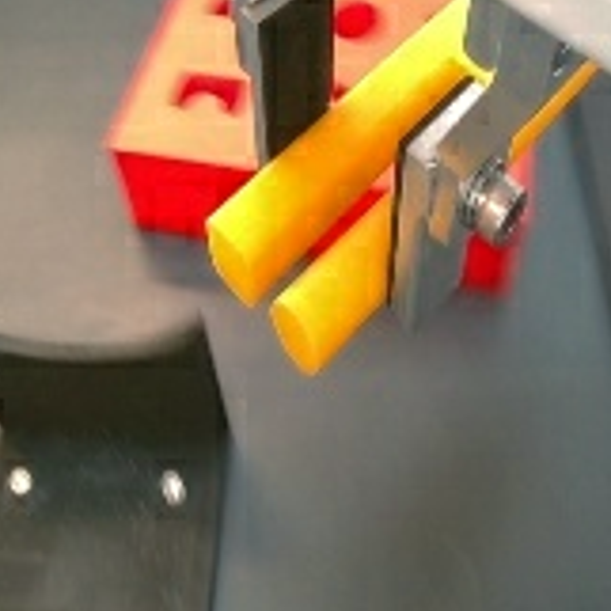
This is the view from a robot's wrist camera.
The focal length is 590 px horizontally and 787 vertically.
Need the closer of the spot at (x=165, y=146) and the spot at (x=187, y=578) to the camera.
spot at (x=187, y=578)
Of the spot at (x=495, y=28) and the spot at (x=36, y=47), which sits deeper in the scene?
spot at (x=36, y=47)
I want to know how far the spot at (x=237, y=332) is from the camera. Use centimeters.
33.7
